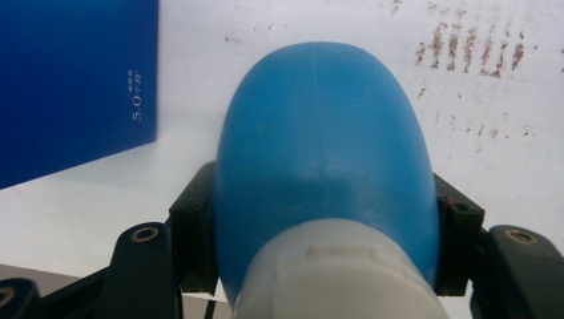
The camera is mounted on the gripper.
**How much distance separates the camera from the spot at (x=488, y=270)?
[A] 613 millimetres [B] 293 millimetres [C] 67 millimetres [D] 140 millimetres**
[C]

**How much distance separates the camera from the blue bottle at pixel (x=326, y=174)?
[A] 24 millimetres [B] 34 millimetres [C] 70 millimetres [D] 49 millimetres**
[C]

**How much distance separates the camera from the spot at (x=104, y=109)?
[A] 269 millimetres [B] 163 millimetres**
[B]

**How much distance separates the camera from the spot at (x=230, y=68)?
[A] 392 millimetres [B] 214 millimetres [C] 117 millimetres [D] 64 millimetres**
[B]

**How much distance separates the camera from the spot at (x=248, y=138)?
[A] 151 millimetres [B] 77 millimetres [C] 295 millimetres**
[B]

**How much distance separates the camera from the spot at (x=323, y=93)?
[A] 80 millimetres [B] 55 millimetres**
[A]

